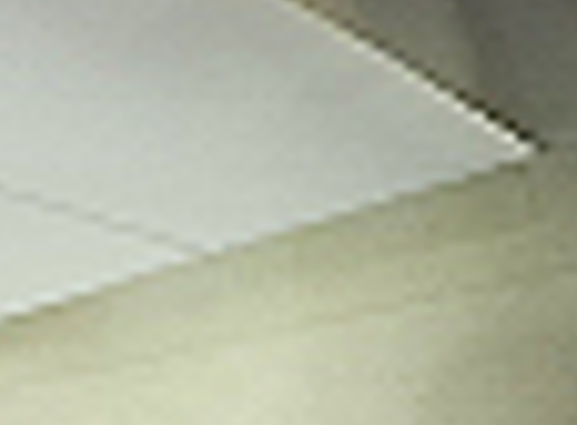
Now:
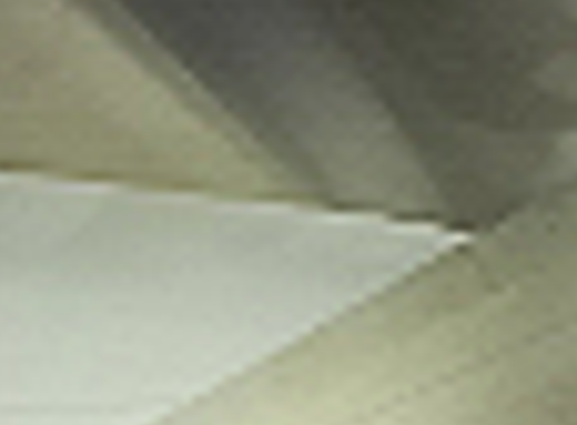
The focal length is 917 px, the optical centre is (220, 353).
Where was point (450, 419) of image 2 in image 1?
[455, 329]
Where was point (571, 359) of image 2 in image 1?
out of view
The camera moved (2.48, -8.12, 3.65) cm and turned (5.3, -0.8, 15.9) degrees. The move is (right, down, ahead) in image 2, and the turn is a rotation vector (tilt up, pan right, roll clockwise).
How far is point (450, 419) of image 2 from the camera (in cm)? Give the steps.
Match in image 1: (455, 329)
Lens distortion: small
With the camera's turn undone = (455, 329) rotated by (-5.3, 0.8, -15.9) degrees = (464, 347)
Shift in y = 347 - 419 = -72 px
Pixels from centre = 347 - 353 = -6 px
Depth = (focal length × move down - pixels from centre × move ahead) / shift = (917 × (-8.12) - (-6) × 3.65) / (-72) = (-7446.04 - (-21.9)) / (-72) = -7424.14 / (-72) = 103.1 cm
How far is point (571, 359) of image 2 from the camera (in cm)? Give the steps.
Match in image 1: out of view, so can't triangulate
Depth by eye ≈ 91.8 cm
